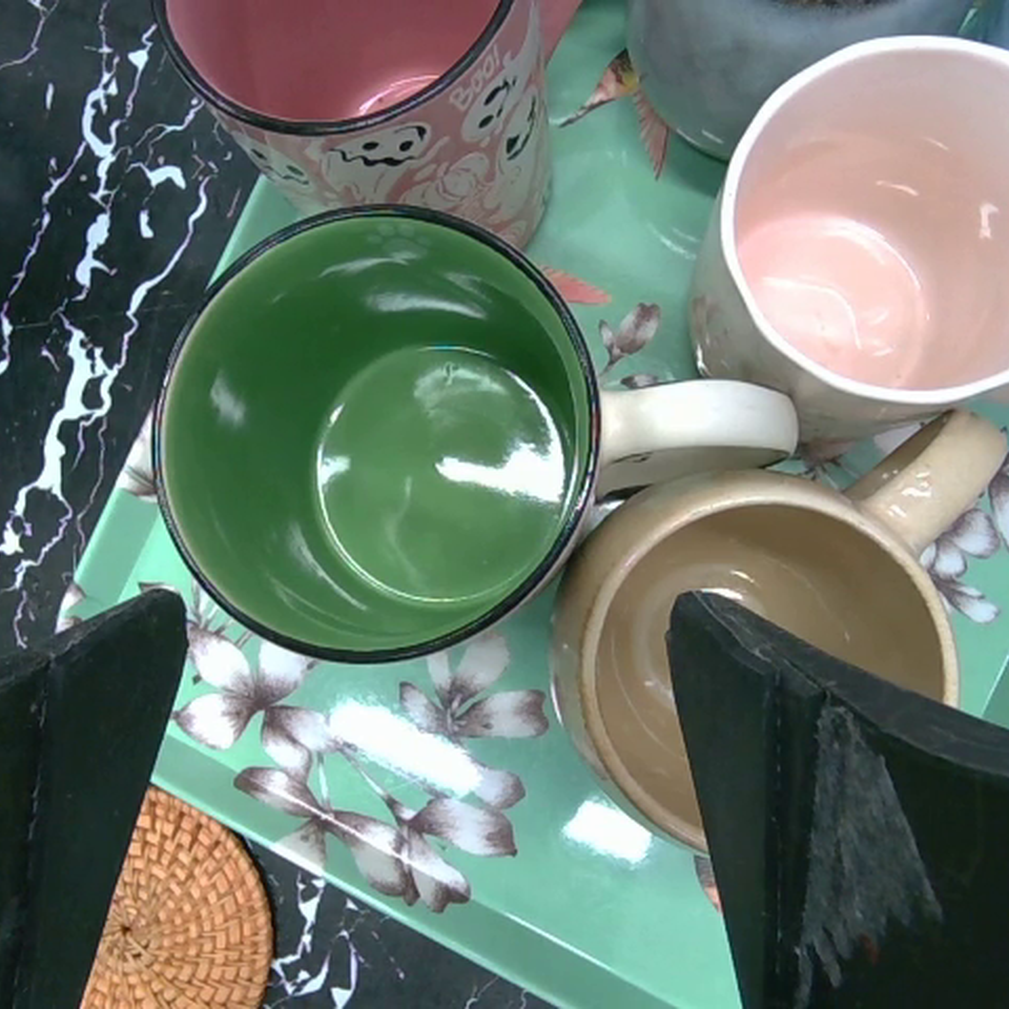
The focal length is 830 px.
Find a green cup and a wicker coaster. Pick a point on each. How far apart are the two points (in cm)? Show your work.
Green cup: at (381, 452), depth: about 28.0 cm
Wicker coaster: at (186, 940), depth: about 29.2 cm
Offset in the image plane: about 18.7 cm
Depth offset = 29.2 - 28.0 = 1.2 cm
Total distance = sqrt(offset in the image plane^2 + depth offset^2) = sqrt(18.7^2 + 1.2^2) = 18.7 cm
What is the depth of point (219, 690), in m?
0.296
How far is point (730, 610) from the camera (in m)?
0.129
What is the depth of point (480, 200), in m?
0.229
